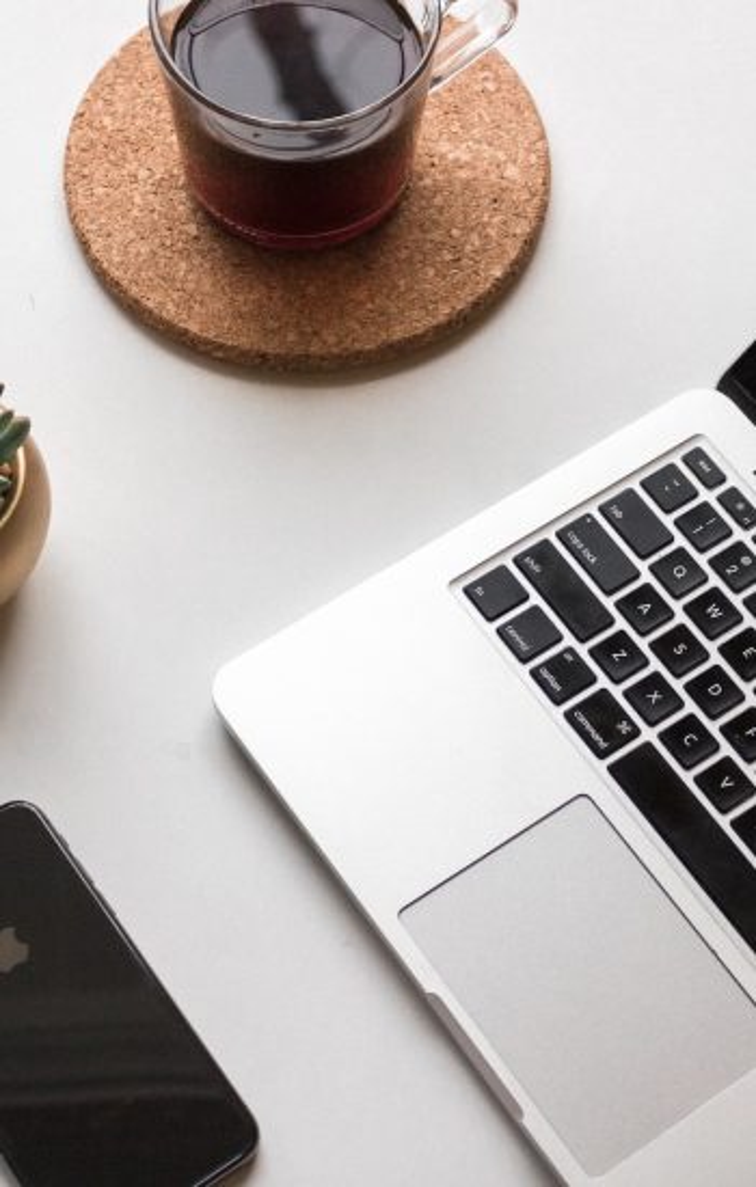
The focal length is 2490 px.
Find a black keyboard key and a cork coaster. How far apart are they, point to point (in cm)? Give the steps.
Black keyboard key: pixel (564, 590), depth ≈ 86.9 cm
Cork coaster: pixel (329, 285), depth ≈ 91.6 cm
Offset across the image ≈ 13.9 cm
Depth offset = 91.6 − 86.9 = 4.7 cm
Total distance = √(offset across the image² + depth offset²) = √(13.9² + 4.7²) = 14.7 cm
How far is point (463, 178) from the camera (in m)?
0.938
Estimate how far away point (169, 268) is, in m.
0.917
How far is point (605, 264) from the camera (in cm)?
94.0
